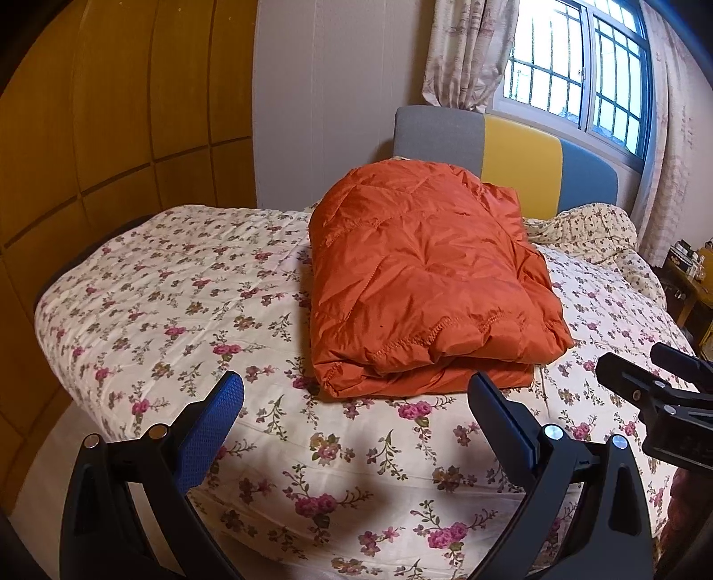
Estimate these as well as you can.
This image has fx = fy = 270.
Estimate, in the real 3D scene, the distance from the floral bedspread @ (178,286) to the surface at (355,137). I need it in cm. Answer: 129.4
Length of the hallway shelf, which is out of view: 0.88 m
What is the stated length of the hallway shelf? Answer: The hallway shelf is 0.88 m long.
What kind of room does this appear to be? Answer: It appears to be a bedroom.
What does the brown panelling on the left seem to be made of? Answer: Wood, or a wood-look material
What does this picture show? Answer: A puffy orange padded item lies folded on a bed with a flowered cover, with black gripper jaws in the foreground and a barred window behind.
